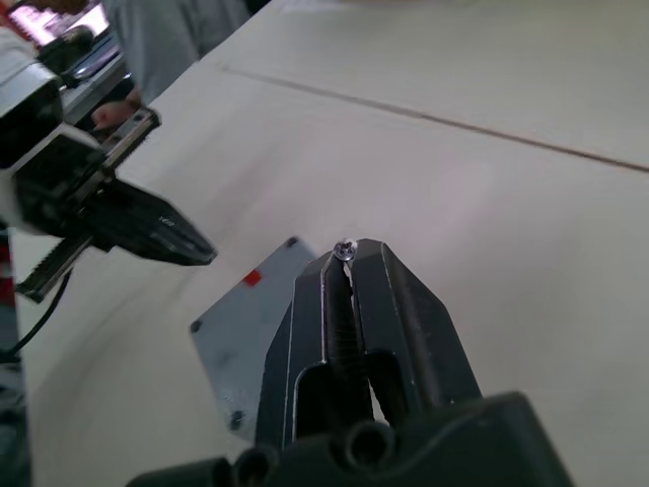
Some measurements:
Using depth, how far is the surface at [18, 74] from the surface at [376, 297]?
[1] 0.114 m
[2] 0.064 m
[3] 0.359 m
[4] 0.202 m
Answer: 4
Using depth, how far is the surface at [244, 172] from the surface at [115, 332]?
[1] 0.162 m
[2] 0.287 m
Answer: 1
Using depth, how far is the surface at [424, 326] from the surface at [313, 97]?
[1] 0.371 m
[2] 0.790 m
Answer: 1
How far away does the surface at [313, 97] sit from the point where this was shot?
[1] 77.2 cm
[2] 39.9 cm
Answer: 2
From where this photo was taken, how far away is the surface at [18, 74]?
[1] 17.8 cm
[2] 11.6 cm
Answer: 1
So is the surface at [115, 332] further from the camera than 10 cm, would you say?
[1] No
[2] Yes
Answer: 2
